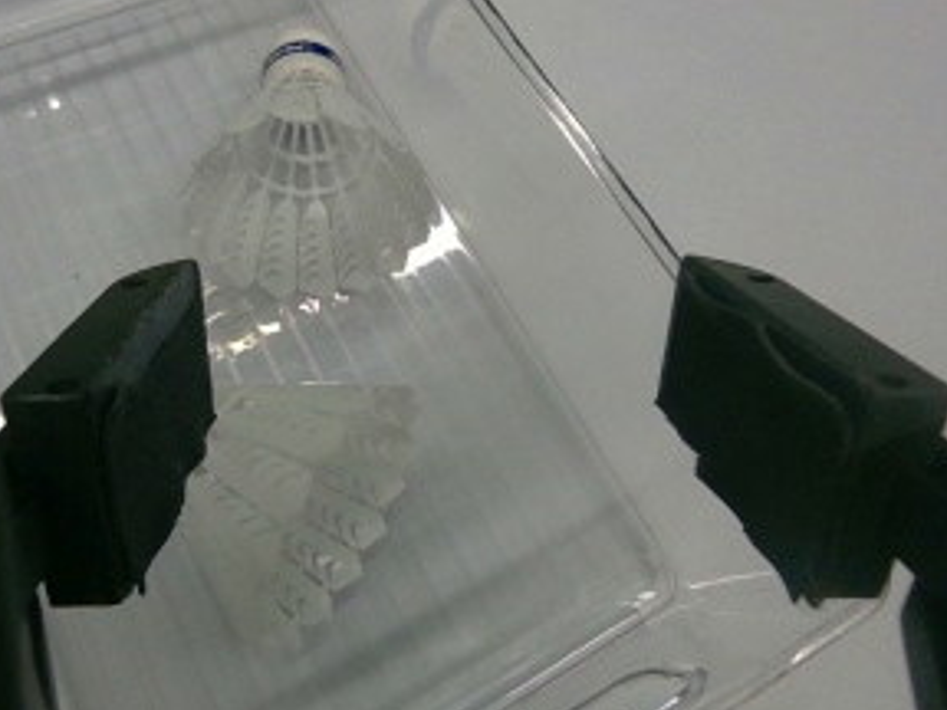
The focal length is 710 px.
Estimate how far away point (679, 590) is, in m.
0.191
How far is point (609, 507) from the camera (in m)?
0.197
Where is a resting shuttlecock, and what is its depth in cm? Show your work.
Pixel: (314, 212)
Edge pixels: (239, 117), (361, 288)
Apparent span = √((361 - 239)² + (288 - 117)²) = 210 px
True span ≈ 6.1 cm
Distance = focal length · true span / apparent span = 710 · 6.1 / 210 = 20.6 cm
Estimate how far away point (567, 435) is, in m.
0.204
